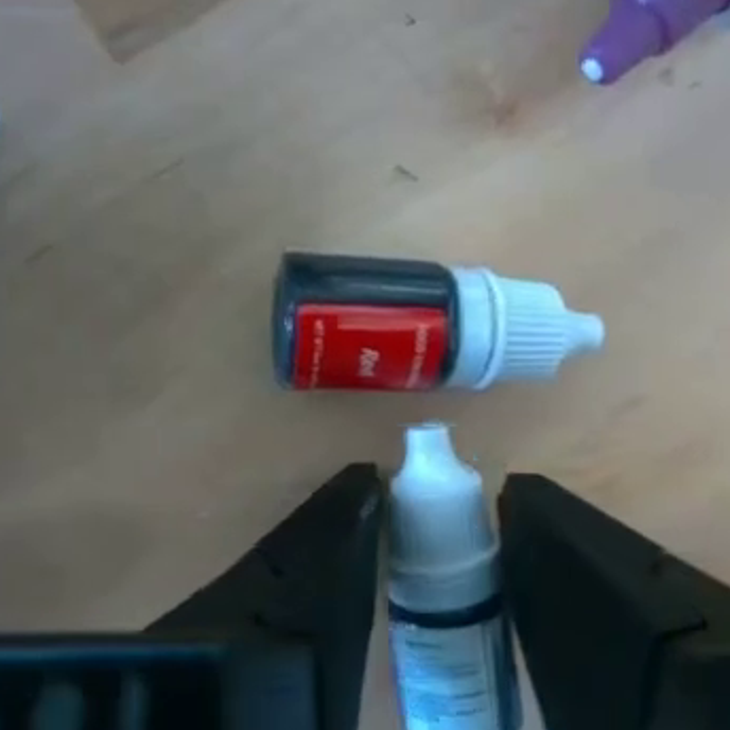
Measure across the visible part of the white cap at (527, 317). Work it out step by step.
Real size ≈ 1.3 cm
Edge pixels: (525, 378), (529, 281)
Apparent size = √((529 - 525)² + (378 - 281)²) = 97 px
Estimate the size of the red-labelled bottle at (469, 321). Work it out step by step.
Real size ≈ 4.4 cm
Edge pixels: (272, 321), (601, 321)
Apparent size = 601 - 272 = 329 px
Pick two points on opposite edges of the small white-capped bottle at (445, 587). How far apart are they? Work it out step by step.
Real size ≈ 1.5 cm
Edge pixels: (389, 595), (500, 581)
Apparent size = √((500 - 389)² + (595 - 581)²) = 112 px
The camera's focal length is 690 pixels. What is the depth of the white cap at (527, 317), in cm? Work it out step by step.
Depth = focal length · real size / apparent size = 690 · 1.3 / 97 = 9.2 cm
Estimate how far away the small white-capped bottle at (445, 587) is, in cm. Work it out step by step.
Depth = focal length · real size / apparent size = 690 · 1.5 / 112 = 9.2 cm
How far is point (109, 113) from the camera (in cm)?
8.5
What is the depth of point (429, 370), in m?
0.085
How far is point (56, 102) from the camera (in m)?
0.083
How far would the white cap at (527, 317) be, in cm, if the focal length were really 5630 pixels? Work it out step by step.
Depth = focal length · real size / apparent size = 5630 · 1.3 / 97 = 75.5 cm
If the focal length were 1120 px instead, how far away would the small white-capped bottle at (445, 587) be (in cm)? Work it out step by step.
Depth = focal length · real size / apparent size = 1120 · 1.5 / 112 = 15.0 cm
